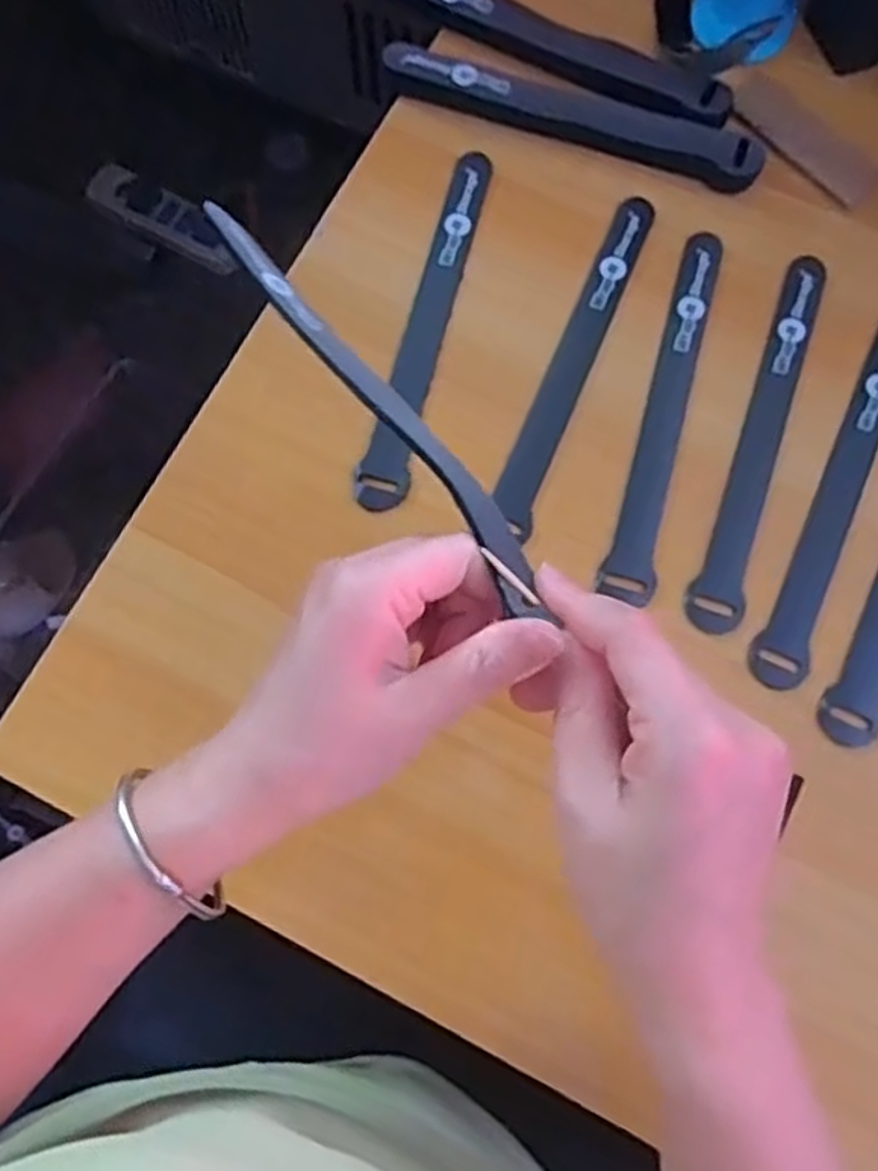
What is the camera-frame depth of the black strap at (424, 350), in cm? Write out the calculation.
Edge pixels: (487, 157), (371, 512)
Real size across the view ≈ 18.3 cm
Size in pixels = sqrt((487 - 371)^2 + (512 - 157)^2) = 373 px
Focal length ≈ 900 px
Depth = focal length * real size / size in pixels = 900 * 18.3 / 373 = 44.2 cm
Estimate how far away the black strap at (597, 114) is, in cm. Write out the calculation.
Edge pixels: (385, 70), (761, 171)
Real size across the view ≈ 20.2 cm
Size in pixels = sqrt((761 - 385)^2 + (171 - 70)^2) = 389 px
Depth = focal length * real size / size in pixels = 900 * 20.2 / 389 = 46.7 cm
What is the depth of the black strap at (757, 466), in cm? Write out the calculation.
Edge pixels: (800, 256), (707, 633)
Real size across the view ≈ 18.4 cm
Size in pixels = sqrt((800 - 707)^2 + (633 - 256)^2) = 388 px
Depth = focal length * real size / size in pixels = 900 * 18.4 / 388 = 42.7 cm
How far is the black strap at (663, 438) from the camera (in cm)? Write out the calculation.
Edge pixels: (718, 239), (620, 600)
Real size across the view ≈ 17.9 cm
Size in pixels = sqrt((718 - 620)^2 + (600 - 239)^2) = 374 px
Depth = focal length * real size / size in pixels = 900 * 17.9 / 374 = 43.1 cm
